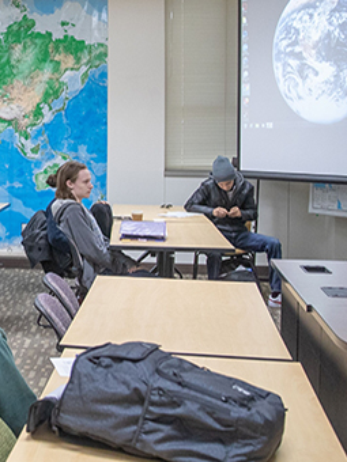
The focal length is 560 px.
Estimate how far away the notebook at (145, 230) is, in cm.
359.0
